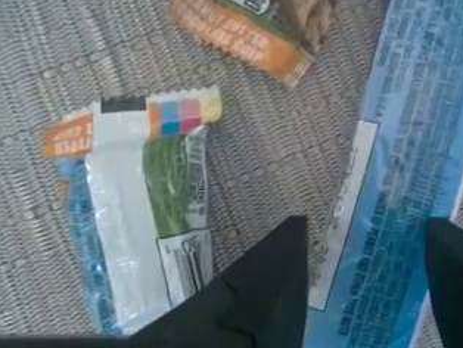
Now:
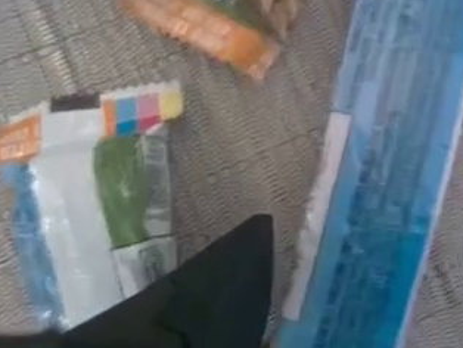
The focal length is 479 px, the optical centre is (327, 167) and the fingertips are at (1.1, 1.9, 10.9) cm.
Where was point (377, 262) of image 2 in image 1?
[396, 258]
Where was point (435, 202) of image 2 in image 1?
[452, 206]
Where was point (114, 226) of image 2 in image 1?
[160, 218]
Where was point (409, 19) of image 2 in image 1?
[432, 37]
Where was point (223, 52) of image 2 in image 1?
[260, 61]
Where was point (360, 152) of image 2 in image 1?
[385, 158]
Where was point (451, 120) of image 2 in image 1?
out of view
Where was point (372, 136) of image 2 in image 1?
[396, 143]
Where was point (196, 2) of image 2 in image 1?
[237, 15]
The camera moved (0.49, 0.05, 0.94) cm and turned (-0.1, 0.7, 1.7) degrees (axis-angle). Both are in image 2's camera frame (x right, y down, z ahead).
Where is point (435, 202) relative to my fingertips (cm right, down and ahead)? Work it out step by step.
Match in image 1: (452, 206)
Lens distortion: small
Without the rotation = (452, 206) rotated by (0.1, -0.7, -1.7) degrees = (447, 201)
Disparity in x = 447 − 435 = 12 px
Pixels from centre = 447 − 327 = 120 px
Depth = (focal length × move right − pixels from centre × move ahead) ÷ disparity = (479 × 0.49 − 120 × 0.94) ÷ 12 = (234.71 − 112.8) ÷ 12 = 121.91 ÷ 12 = 10.2 cm
Right of the camera = (x − centre x) × depth ÷ focal length = (435 − 327) × 10.2 ÷ 479 = 2.3 cm
Down from the camera = (y − centre y) × depth ÷ focal length = (202 − 167) × 10.2 ÷ 479 = 0.7 cm
From the fingertips = (right, down, depth) − fingertips = (2.3, 0.7, 10.2) − (1.1, 1.9, 10.9) = (1.2, -1.2, -0.7) cm
Between the fingers? maybe
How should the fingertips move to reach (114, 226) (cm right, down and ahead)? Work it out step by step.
Match in image 1: (160, 218)
Lens distortion: small
Without the rotation = (160, 218) rotated by (0.1, -0.7, -1.7) degrees = (155, 222)
Disparity in x = 155 − 114 = 41 px
Pixels from centre = 155 − 327 = -172 px
Depth = (focal length × move right − pixels from centre × move ahead) ÷ disparity = (479 × 0.49 − (-172) × 0.94) ÷ 41 = (234.71 − (-161.68)) ÷ 41 = 396.39 ÷ 41 = 9.7 cm
Right of the camera = (x − centre x) × depth ÷ focal length = (114 − 327) × 9.7 ÷ 479 = -4.3 cm
Down from the camera = (y − centre y) × depth ÷ focal length = (226 − 167) × 9.7 ÷ 479 = 1.2 cm
From the fingertips = (right, down, depth) − fingertips = (-4.3, 1.2, 9.7) − (1.1, 1.9, 10.9) = (-5.4, -0.7, -1.2) cm
Between the fingers? no
